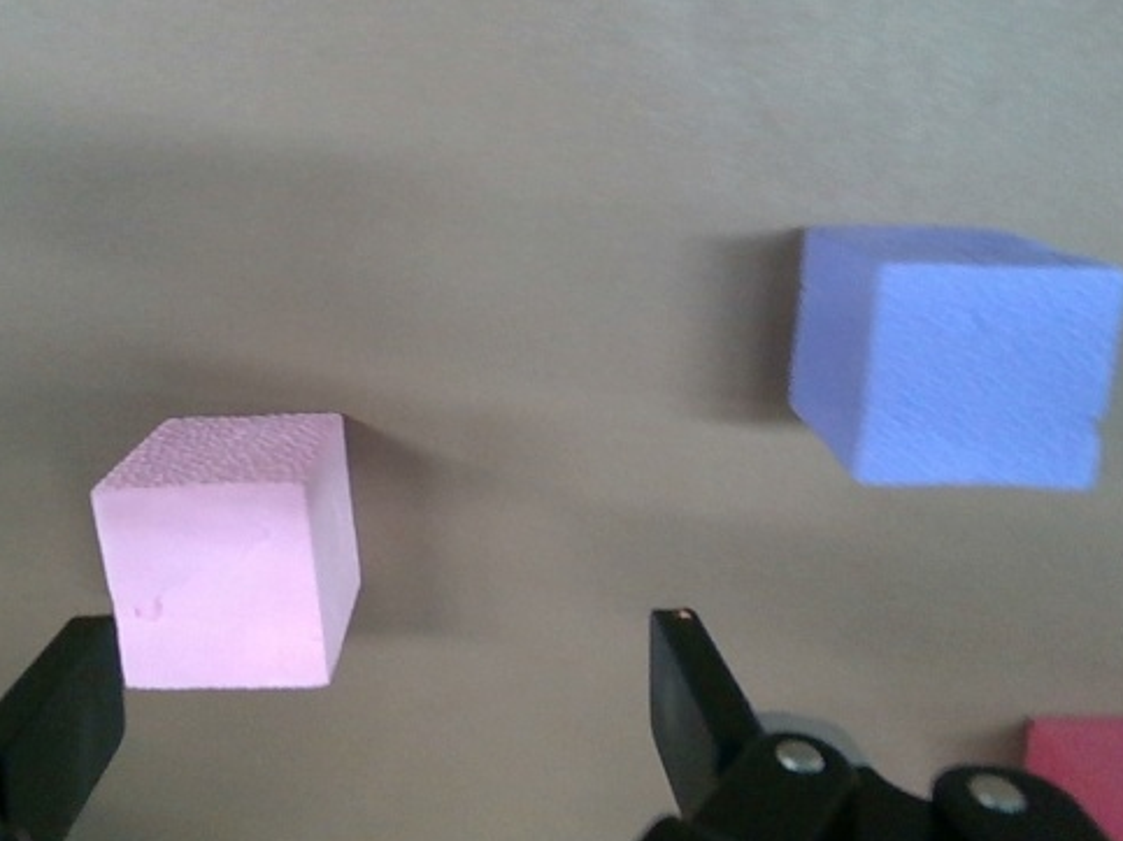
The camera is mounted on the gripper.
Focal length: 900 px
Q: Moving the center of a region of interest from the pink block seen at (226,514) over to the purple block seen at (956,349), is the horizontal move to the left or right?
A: right
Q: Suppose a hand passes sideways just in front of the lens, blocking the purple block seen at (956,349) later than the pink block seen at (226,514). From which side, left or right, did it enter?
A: left
